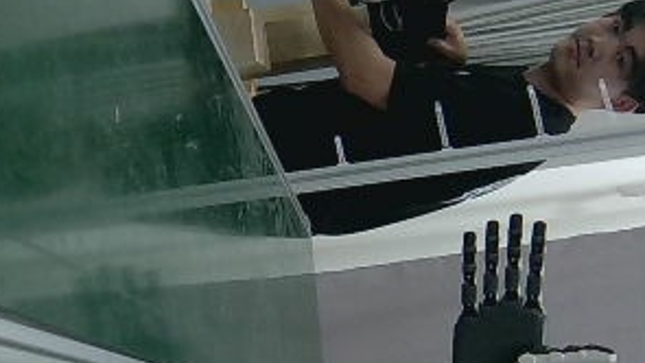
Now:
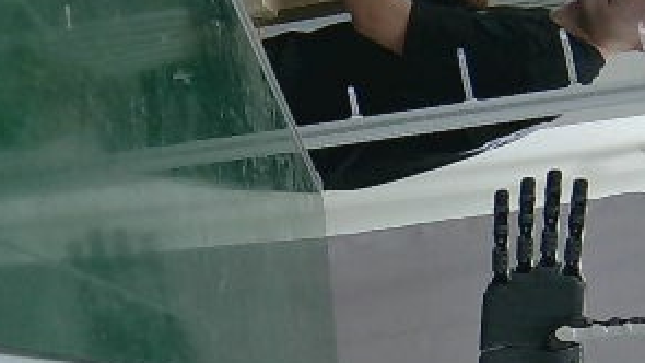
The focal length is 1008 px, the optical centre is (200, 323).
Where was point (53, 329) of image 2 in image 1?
[111, 329]
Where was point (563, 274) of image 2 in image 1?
[524, 307]
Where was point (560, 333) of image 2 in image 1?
[523, 359]
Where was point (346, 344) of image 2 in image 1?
out of view
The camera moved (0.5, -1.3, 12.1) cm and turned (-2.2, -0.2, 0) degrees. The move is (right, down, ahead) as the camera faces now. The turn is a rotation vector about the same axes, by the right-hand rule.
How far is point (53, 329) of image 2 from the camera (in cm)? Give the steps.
In image 1: (111, 329)
Lens distortion: small
Corrected for the turn = (111, 329) rotated by (2.2, 0.2, 0) degrees = (115, 290)
Disparity in x = 115 - 53 = 62 px
Pixels from centre = 115 - 200 = -85 px
Depth = (focal length × move right - pixels from centre × move ahead) / disparity = (1008 × 0.5 - (-85) × 12.1) / 62 = (504 - (-1028.5)) / 62 = 1532.5 / 62 = 24.7 cm
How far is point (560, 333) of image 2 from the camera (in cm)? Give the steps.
In image 1: (523, 359)
Lens distortion: small
Corrected for the turn = (523, 359) rotated by (2.2, 0.2, 0) degrees = (527, 320)
Disparity in x = 527 - 560 = -33 px
Pixels from centre = 527 - 200 = 327 px
Depth = (focal length × move right - pixels from centre × move ahead) / disparity = (1008 × 0.5 - 327 × 12.1) / (-33) = (504 - 3956.7) / (-33) = -3452.7 / (-33) = 104.6 cm
